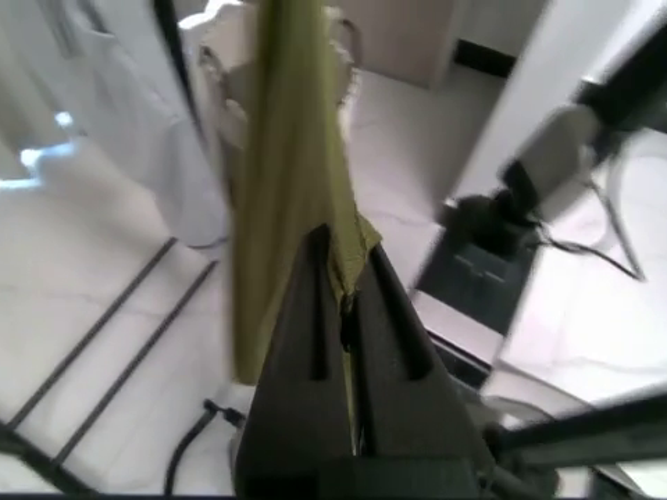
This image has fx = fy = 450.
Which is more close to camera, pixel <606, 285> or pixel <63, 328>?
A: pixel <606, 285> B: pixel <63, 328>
B
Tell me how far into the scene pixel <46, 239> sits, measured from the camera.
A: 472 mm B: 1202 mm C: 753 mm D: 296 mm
B
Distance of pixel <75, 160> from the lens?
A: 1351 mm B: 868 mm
A
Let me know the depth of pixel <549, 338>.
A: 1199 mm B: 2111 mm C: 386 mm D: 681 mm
A
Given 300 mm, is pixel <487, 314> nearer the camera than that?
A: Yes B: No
B
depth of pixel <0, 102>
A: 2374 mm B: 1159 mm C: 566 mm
B
